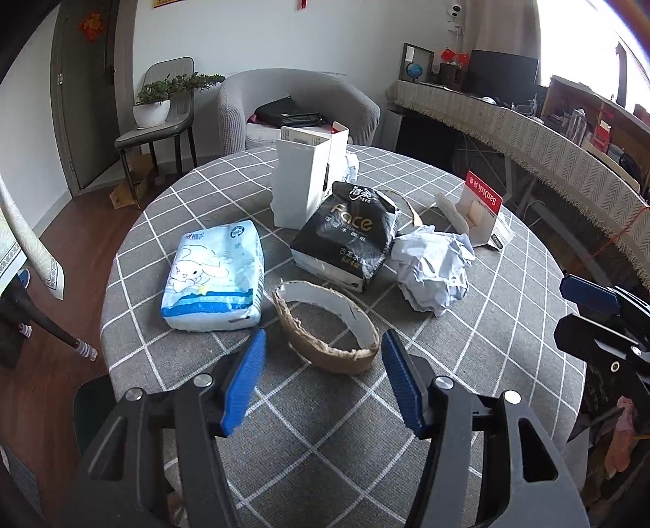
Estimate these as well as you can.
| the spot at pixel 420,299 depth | 137 millimetres |
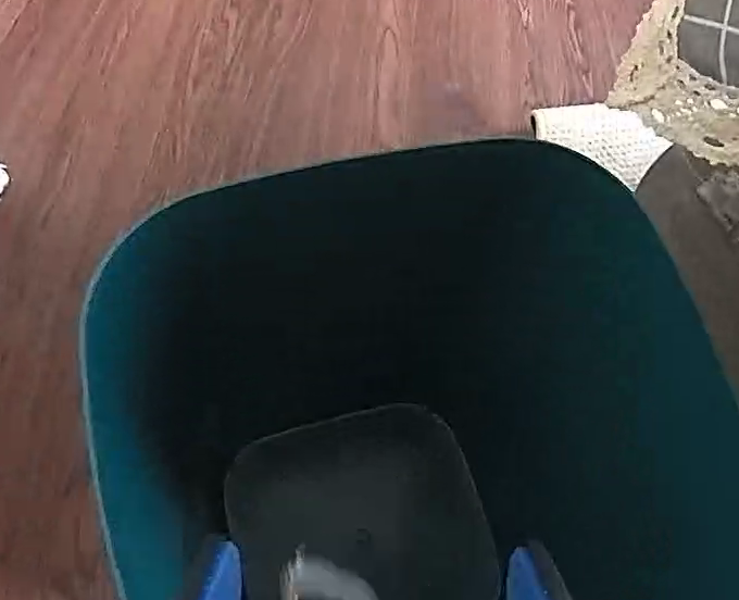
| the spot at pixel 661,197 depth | 459 millimetres |
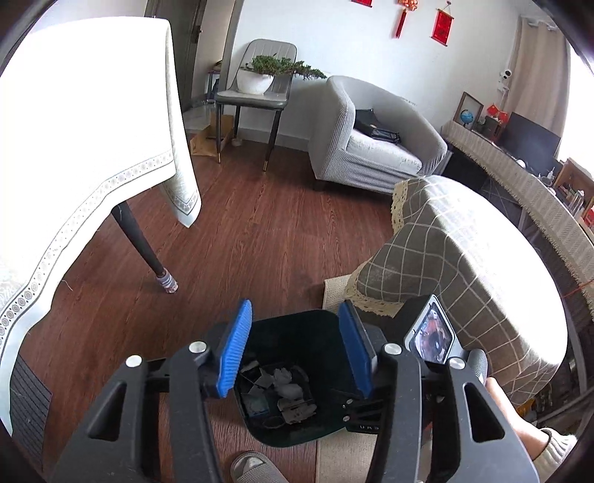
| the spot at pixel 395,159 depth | 1052 millimetres |
